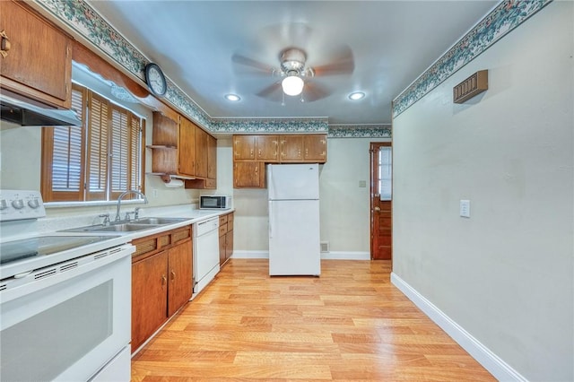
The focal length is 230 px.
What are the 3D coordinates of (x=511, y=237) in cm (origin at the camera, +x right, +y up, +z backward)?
(133, -27, -133)

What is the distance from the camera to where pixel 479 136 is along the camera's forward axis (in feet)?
5.08

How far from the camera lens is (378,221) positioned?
3906mm

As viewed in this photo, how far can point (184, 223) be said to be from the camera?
218 centimetres

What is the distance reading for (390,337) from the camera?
1.82 meters

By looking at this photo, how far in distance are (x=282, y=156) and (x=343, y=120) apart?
1161mm

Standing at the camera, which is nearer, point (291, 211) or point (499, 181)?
point (499, 181)

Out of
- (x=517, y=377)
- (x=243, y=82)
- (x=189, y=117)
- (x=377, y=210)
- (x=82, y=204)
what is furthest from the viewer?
(x=377, y=210)

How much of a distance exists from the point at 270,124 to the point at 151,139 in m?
1.72

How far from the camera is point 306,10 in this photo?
4.69ft

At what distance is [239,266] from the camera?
11.7 feet

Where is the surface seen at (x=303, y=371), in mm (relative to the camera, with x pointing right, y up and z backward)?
(109, -1187, -1480)

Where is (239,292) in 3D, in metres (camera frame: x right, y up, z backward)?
(-0.56, -1.19, -2.63)

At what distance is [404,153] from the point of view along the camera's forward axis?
8.45 feet

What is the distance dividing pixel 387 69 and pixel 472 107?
0.86 meters

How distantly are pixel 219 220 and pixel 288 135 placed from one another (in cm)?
169

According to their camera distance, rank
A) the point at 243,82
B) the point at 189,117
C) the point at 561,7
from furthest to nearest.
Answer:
the point at 189,117
the point at 243,82
the point at 561,7

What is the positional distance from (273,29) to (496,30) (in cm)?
145

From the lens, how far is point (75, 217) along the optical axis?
1.67 meters

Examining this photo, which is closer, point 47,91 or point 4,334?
point 4,334

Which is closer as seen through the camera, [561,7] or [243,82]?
[561,7]

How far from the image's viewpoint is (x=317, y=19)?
4.91 feet

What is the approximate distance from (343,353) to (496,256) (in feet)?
3.99
